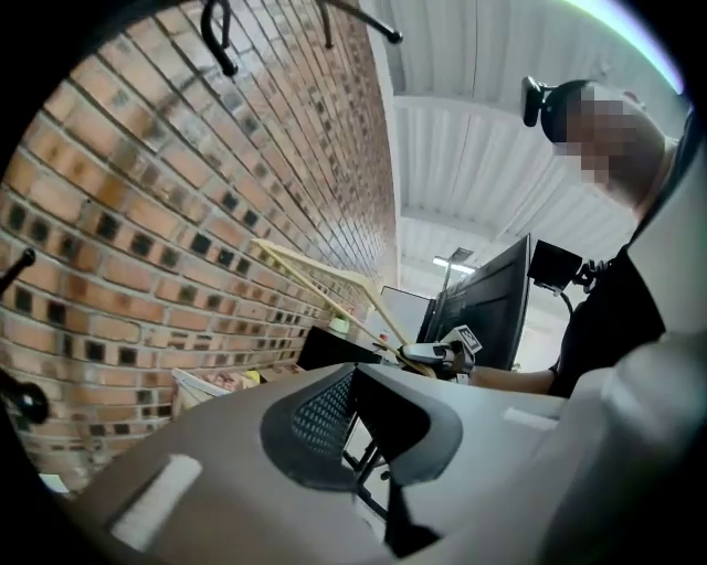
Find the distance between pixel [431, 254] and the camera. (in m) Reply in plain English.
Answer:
Somewhere near 3.23 m.
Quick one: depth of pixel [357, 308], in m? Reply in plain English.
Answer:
It's 1.62 m away.
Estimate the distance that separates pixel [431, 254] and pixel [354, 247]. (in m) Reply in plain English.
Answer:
About 2.69 m apart.
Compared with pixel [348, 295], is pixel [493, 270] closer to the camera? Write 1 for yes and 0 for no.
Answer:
1
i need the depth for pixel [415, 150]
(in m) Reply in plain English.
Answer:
About 1.42 m from the camera.
